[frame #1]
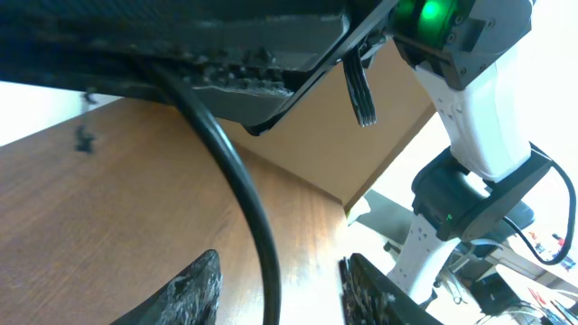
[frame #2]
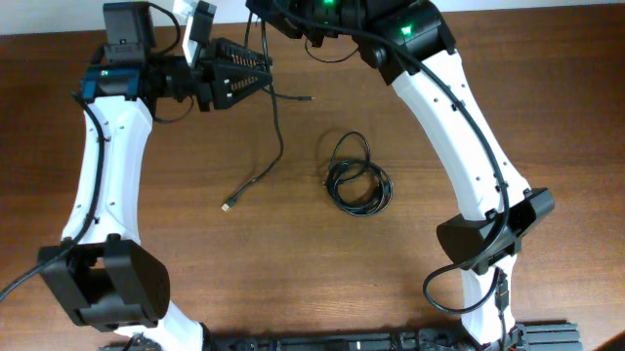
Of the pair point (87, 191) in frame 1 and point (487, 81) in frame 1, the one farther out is point (87, 191) in frame 1.
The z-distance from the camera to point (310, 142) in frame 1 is 40.4 inches.
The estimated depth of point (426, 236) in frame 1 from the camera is 16.2 inches.
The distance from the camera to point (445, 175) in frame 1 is 14.6 inches.
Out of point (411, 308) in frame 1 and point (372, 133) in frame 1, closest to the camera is point (411, 308) in frame 1.
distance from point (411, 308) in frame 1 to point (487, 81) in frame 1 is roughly 9.3 inches
